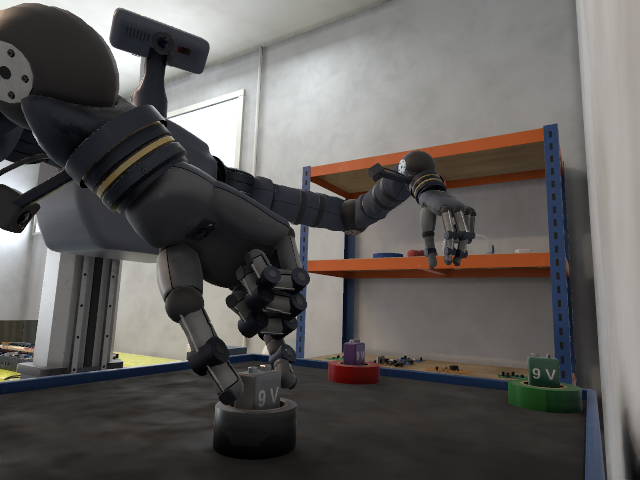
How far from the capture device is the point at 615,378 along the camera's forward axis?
501 mm

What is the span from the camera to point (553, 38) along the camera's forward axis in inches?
67.12

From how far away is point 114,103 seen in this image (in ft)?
0.903

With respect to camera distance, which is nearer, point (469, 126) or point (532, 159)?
point (532, 159)

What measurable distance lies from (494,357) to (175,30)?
1.512 m

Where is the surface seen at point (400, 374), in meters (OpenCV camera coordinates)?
(0.102, 0.171, 0.548)

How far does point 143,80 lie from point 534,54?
5.131ft

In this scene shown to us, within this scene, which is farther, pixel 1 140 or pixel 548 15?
pixel 548 15

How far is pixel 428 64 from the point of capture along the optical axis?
6.469 ft

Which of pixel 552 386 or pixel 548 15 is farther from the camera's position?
pixel 548 15

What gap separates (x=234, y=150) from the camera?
2542 millimetres

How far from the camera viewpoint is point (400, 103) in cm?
201.8

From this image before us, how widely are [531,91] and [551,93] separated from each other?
7.4 cm

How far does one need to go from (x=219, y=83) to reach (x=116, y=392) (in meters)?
2.596

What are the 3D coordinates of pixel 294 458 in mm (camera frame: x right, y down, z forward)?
(-15, 124, 246)

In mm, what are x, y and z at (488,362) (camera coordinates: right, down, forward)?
(646, 470, 1655)

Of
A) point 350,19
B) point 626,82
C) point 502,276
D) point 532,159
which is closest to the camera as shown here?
point 626,82

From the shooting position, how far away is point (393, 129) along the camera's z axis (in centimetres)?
201.7

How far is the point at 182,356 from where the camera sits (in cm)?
252.2

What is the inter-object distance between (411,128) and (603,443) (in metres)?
1.403

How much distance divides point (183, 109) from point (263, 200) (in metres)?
2.110

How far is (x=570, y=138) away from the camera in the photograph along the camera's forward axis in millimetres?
1621

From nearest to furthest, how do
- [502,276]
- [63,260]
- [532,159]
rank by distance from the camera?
[63,260] < [532,159] < [502,276]
